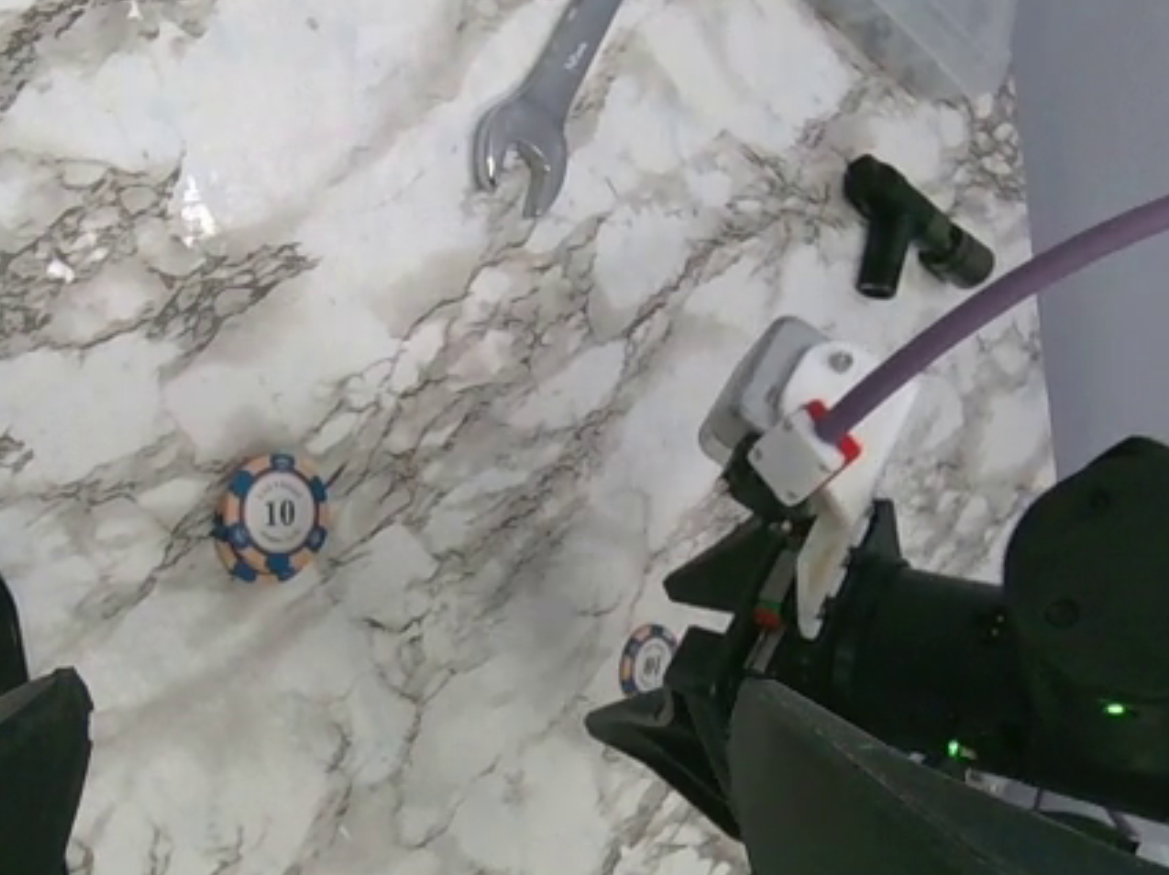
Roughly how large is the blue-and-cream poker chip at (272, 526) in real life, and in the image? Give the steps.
Real span ≈ 4.4 cm
Edge pixels: (272, 455), (272, 581)
Span in pixels = 581 − 455 = 126 px
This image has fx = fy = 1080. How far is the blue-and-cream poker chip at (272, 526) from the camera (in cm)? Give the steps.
Distance = focal length × real span ÷ span in pixels = 1080 × 4.4 ÷ 126 = 37.7 cm
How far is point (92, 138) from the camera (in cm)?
33.2
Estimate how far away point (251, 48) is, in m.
0.362
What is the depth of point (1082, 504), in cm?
24.1
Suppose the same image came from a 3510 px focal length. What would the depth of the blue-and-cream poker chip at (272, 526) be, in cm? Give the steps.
Distance = focal length × real span ÷ span in pixels = 3510 × 4.4 ÷ 126 = 122.6 cm
